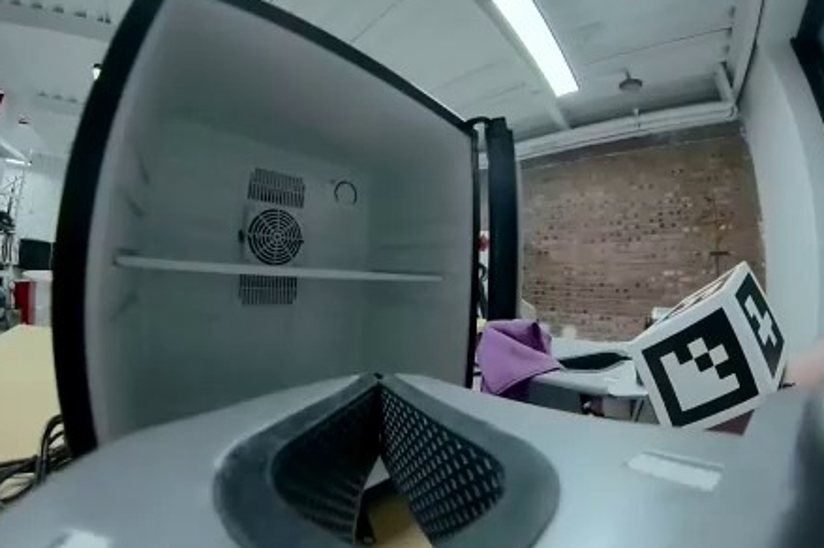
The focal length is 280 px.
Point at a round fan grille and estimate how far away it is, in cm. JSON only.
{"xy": [273, 235], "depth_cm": 38.9}
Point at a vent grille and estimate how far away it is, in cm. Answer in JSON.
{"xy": [269, 184], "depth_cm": 40.2}
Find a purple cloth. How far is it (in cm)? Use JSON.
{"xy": [515, 350], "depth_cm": 23.3}
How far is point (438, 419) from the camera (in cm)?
7.3
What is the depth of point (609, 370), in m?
0.167
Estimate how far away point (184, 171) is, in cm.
32.2
